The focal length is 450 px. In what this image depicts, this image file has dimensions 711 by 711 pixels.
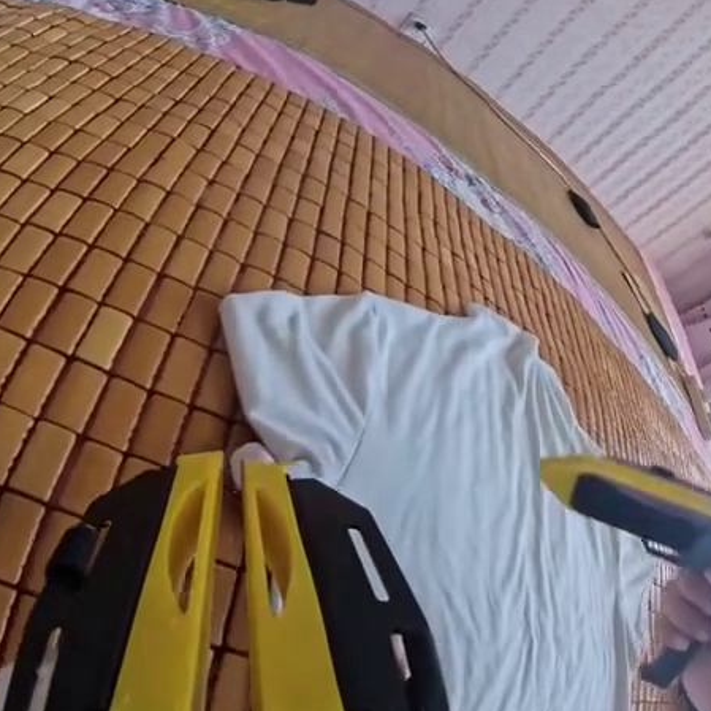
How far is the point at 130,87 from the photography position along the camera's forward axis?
14.44 inches

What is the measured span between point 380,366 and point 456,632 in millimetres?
191

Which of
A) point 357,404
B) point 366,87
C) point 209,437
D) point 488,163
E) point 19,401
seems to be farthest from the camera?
point 488,163

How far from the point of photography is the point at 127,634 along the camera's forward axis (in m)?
0.056

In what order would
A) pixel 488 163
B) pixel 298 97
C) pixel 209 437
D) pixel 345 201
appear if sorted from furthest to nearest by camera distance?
pixel 488 163, pixel 298 97, pixel 345 201, pixel 209 437

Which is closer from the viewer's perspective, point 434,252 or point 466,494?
point 466,494

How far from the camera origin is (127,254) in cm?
25.6

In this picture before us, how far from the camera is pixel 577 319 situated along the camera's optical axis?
2.302 ft

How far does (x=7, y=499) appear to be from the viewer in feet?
0.478

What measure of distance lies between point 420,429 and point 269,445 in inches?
4.99

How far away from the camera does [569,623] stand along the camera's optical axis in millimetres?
338

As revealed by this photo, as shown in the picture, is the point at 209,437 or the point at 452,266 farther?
the point at 452,266

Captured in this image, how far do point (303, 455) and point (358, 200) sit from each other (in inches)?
11.64

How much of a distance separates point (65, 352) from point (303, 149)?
34.7 centimetres

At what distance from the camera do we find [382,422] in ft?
0.997

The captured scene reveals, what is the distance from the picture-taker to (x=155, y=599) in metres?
0.065

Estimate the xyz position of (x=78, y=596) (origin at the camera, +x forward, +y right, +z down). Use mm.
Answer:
(60, -48, 41)

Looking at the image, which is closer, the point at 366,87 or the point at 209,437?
the point at 209,437

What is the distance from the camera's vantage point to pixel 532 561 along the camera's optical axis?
13.38 inches

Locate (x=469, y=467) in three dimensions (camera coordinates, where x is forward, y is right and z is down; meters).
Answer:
(0.339, 0.091, 0.083)

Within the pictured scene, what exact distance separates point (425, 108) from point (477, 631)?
0.880 meters

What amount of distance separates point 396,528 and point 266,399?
4.50 inches

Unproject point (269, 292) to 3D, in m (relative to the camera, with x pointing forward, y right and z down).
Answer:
(0.295, -0.055, -0.043)
